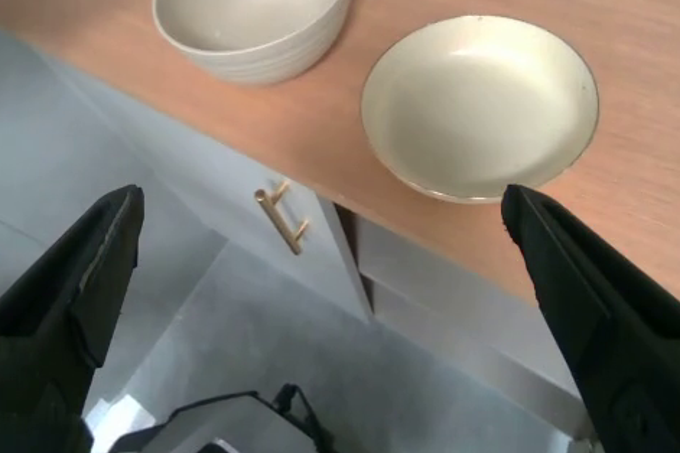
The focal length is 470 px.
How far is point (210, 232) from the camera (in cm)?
106.6
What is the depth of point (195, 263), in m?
1.079
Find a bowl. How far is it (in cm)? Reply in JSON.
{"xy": [250, 5], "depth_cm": 41.1}
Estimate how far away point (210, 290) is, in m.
1.128
